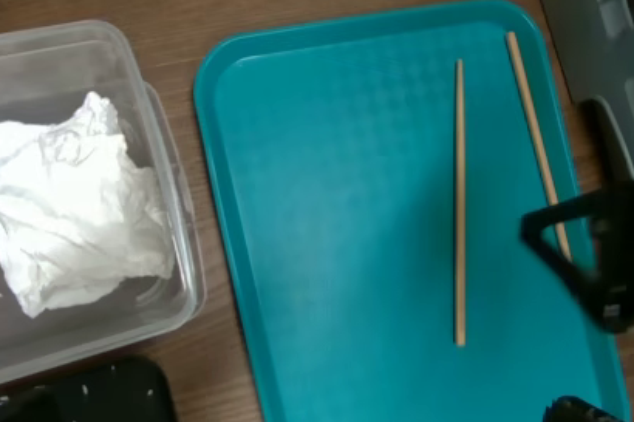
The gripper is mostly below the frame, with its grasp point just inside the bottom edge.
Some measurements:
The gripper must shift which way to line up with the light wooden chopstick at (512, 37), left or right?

The light wooden chopstick at (512, 37)? right.

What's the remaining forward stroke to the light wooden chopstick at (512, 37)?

I'd say 40.4 cm.

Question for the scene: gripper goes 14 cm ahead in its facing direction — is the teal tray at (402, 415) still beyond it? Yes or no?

Yes

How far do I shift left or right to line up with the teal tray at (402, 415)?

Approximately 7.9 cm right.

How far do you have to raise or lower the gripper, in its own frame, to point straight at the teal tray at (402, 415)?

Go 23.7 cm down.

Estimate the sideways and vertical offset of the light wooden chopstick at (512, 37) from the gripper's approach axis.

Go 18.2 cm right and 3.7 cm up.

